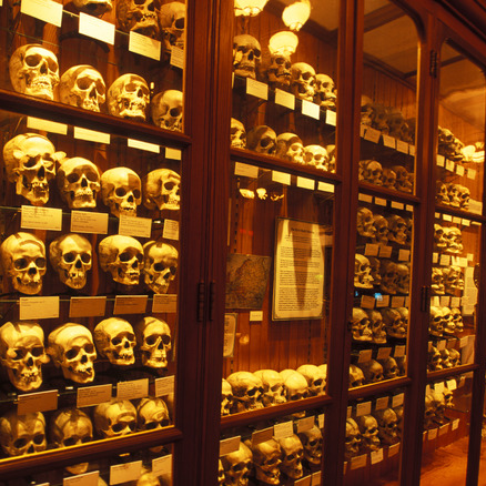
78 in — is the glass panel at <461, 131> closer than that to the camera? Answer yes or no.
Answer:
no
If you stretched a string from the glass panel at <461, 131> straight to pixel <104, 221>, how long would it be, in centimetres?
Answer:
approximately 208.0 cm
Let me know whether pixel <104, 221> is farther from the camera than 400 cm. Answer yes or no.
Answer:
no
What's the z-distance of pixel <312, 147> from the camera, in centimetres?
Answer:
approximately 218.7 cm
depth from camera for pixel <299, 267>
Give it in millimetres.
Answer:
approximately 2258 mm
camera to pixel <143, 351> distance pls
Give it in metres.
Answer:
approximately 1.769 m
